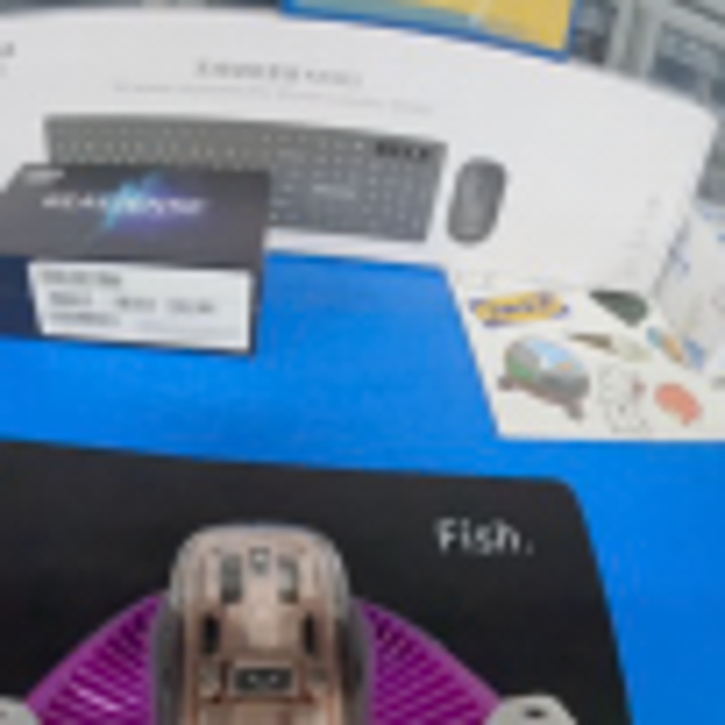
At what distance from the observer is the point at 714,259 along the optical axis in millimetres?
342

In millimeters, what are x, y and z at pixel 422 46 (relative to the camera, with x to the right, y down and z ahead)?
(36, -159, 287)

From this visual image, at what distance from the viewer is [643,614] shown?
0.731 ft

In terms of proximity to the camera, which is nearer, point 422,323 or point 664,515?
point 664,515

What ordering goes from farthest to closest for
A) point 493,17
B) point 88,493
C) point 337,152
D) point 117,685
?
1. point 337,152
2. point 493,17
3. point 88,493
4. point 117,685

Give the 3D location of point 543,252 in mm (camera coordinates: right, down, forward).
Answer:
(115, -68, 375)

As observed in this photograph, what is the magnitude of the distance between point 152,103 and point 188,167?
0.137ft

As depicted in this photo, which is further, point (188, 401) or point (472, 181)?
point (472, 181)

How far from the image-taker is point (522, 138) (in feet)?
1.063

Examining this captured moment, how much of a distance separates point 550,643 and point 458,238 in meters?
0.237

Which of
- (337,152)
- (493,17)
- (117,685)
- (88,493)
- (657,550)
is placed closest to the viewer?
(117,685)

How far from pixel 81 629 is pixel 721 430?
336 mm

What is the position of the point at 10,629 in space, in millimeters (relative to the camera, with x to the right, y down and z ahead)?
(-116, 92, 172)

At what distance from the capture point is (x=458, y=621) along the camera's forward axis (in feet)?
0.688

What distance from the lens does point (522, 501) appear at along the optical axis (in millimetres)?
257

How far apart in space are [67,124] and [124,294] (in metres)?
0.118

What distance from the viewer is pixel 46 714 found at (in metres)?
0.086

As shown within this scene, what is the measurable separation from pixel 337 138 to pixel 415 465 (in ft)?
0.575

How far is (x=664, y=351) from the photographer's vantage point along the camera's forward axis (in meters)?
0.361

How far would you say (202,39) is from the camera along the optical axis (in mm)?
276

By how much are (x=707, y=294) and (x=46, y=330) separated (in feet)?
1.258

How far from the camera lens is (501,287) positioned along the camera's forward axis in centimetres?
37.5
